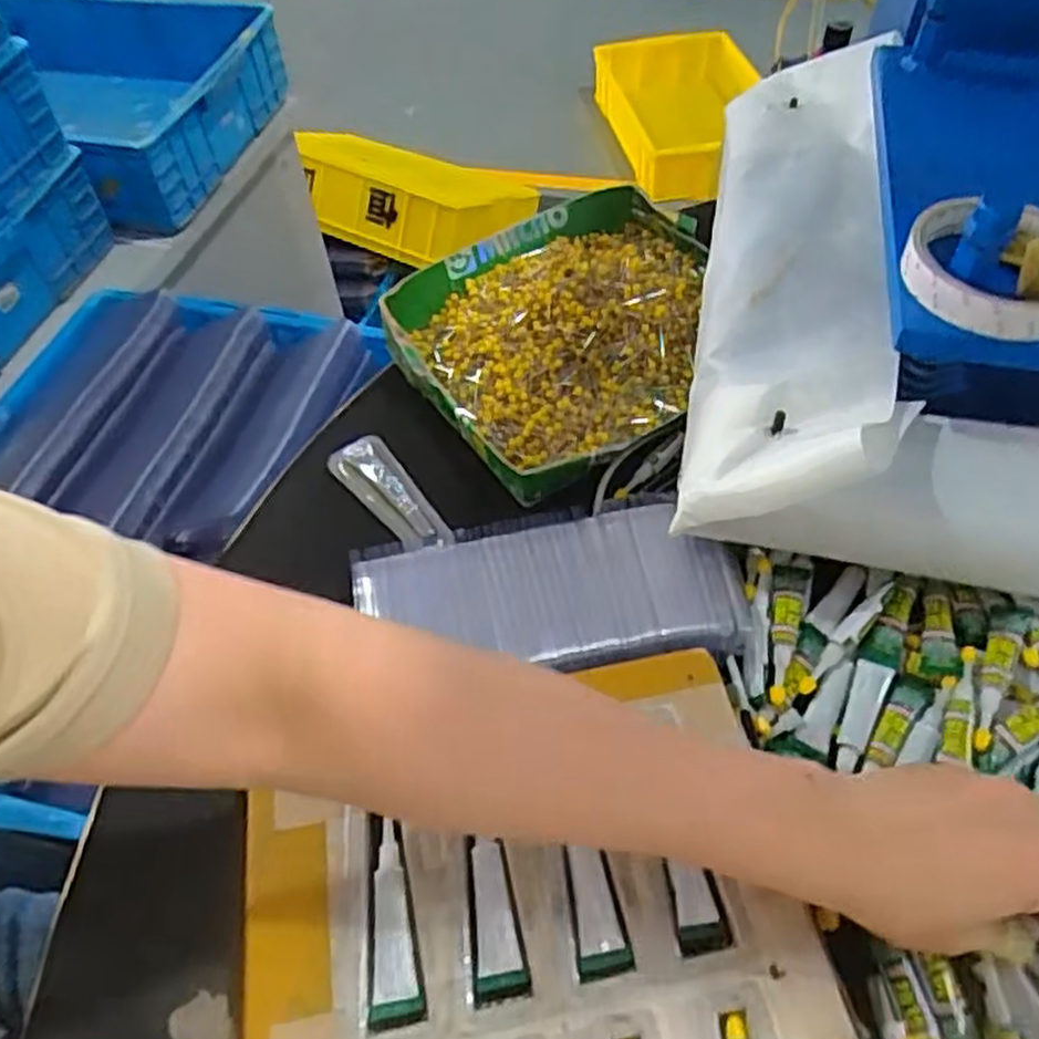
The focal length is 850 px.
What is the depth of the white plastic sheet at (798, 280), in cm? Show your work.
Opposite edges: (849, 46), (789, 505)
True span ≈ 28.5 cm
Span in pixels = sqrt((849 - 789)^2 + (505 - 46)^2) = 463 px
Depth = focal length * true span / span in pixels = 850 * 28.5 / 463 = 52.3 cm
